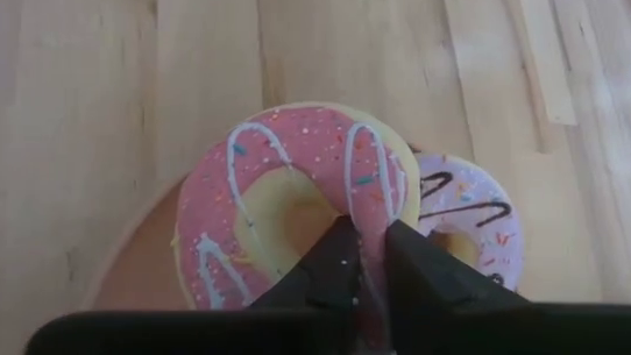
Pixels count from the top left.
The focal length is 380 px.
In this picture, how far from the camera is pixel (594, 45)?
349 millimetres from the camera.

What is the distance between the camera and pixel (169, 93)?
That's 163 millimetres.

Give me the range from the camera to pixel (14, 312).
The camera is 127 millimetres from pixel (14, 312).

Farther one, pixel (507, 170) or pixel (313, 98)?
Looks like pixel (507, 170).

